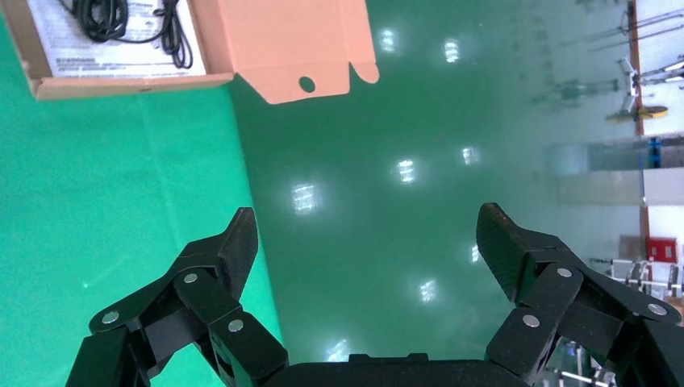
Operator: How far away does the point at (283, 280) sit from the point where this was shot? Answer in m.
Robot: Roughly 0.494 m.
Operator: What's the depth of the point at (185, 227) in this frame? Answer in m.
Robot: Roughly 0.408 m.
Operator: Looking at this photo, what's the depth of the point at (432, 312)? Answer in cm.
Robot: Roughly 75.2 cm.
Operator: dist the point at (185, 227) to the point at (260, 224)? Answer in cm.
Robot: Roughly 9.7 cm.
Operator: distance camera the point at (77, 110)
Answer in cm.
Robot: Roughly 34.0 cm.
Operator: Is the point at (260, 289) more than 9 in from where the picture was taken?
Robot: Yep.
